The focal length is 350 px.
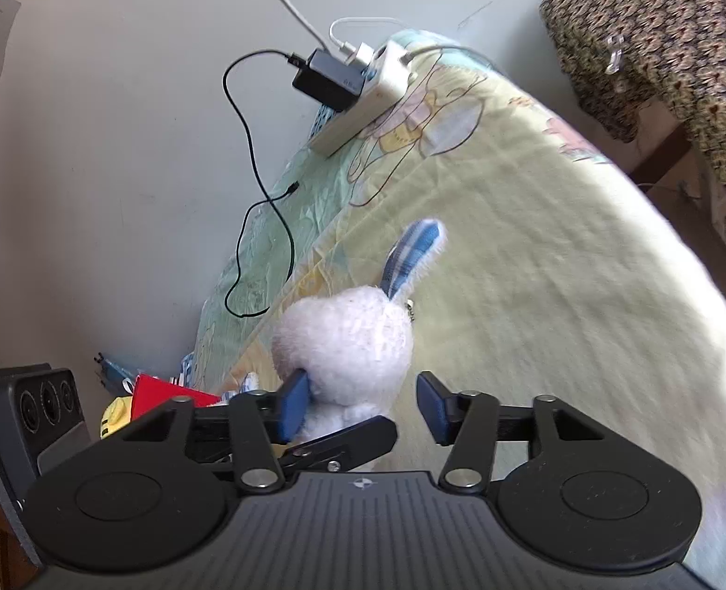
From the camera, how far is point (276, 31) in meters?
0.401

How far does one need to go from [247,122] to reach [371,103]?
292 millimetres

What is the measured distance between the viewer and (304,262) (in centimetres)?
35.2

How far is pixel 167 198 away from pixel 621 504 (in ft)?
2.402

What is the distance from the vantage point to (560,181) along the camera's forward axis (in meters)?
0.145

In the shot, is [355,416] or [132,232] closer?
[355,416]

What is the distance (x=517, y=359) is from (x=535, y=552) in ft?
0.362

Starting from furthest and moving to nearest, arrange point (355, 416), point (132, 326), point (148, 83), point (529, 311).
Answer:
1. point (132, 326)
2. point (148, 83)
3. point (529, 311)
4. point (355, 416)

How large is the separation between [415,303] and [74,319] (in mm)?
1081

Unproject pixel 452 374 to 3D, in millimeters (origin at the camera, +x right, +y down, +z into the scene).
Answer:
(44, 40, 165)

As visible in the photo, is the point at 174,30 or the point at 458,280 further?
the point at 174,30

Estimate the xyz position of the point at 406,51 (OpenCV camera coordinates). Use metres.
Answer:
(0.047, -0.270, 0.315)

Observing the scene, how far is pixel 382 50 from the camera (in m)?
0.325

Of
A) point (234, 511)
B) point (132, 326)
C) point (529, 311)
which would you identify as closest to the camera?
point (234, 511)

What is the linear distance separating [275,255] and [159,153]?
329mm

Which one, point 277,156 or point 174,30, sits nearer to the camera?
point 174,30

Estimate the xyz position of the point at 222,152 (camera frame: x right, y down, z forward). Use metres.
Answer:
(-0.249, -0.251, 0.543)

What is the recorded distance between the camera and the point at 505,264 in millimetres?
161

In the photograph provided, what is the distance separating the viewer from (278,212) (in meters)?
0.502

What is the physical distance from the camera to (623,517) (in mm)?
37

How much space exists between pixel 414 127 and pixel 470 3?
0.359 m

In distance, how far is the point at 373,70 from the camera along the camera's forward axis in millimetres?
315

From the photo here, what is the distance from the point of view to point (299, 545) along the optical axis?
4.2cm
